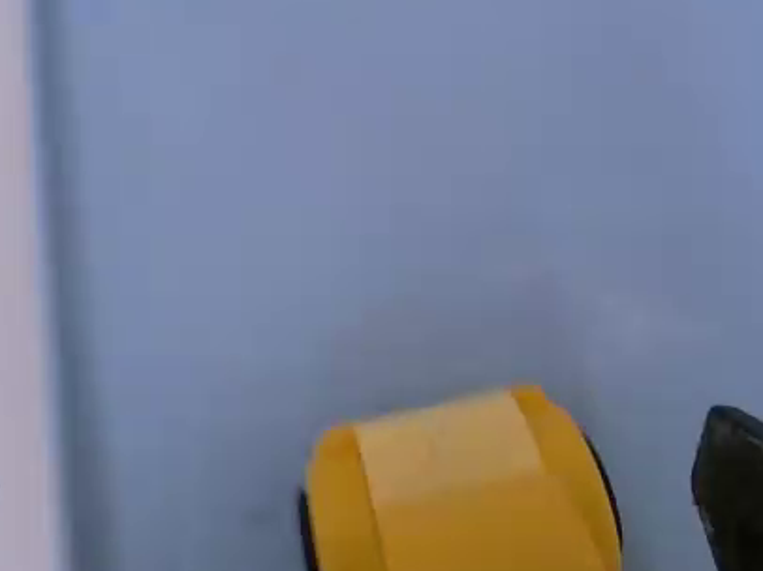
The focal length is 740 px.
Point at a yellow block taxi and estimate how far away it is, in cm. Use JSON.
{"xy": [483, 523], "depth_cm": 12.6}
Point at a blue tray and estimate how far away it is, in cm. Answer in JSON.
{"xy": [275, 81], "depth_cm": 20.5}
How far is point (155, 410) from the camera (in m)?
0.176
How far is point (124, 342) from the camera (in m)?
0.182
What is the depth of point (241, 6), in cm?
21.4
